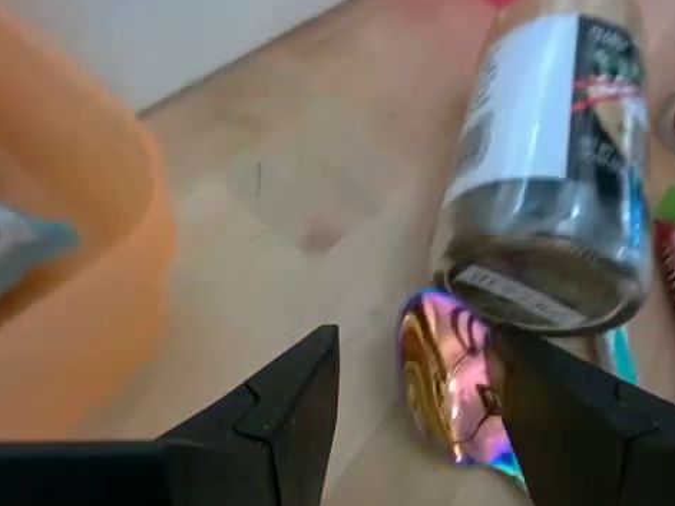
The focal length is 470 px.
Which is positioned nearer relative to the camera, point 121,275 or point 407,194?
point 121,275

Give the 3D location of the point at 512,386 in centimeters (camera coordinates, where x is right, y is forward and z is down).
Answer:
(3.5, 9.0, 2.6)

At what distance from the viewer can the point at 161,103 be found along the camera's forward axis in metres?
0.171

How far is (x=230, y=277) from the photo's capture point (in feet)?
0.474

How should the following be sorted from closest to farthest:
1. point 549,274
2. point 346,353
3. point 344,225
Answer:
point 549,274, point 346,353, point 344,225

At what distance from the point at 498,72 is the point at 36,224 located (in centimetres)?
13.7

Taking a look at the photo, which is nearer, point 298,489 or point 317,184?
point 298,489

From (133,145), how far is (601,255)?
102 millimetres

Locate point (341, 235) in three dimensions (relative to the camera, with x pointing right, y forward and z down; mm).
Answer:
(2, 158, -6)

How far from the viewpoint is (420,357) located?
123 millimetres

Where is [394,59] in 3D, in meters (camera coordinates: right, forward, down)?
(0.025, 0.203, -0.085)

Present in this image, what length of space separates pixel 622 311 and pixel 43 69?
0.484 feet

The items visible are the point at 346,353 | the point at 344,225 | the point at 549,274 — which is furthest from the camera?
the point at 344,225

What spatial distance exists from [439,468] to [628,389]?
0.074 metres

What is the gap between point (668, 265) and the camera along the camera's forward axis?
0.547 ft

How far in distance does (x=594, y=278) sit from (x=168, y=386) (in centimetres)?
11.4

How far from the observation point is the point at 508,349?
91 millimetres

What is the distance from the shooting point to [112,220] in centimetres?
14.5

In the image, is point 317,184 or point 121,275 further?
point 317,184

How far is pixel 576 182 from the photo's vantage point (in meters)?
0.108

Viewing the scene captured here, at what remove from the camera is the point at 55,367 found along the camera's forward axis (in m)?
0.088

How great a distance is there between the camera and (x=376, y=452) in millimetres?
128

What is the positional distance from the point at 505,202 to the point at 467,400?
0.172 ft
